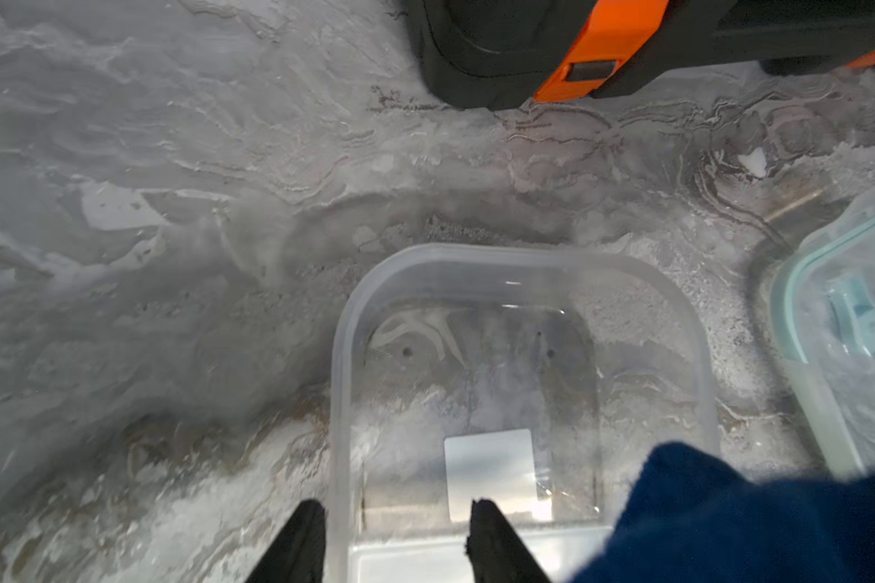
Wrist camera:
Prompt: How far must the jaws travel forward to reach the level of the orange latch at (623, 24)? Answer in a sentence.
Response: That'd be 12.5 cm.

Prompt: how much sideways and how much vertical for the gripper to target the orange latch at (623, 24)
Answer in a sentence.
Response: The move is 9.2 cm right and 11.9 cm up.

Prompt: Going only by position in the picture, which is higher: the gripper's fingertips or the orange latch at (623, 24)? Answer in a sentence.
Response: In the picture, the orange latch at (623, 24) appears higher than the gripper's fingertips.

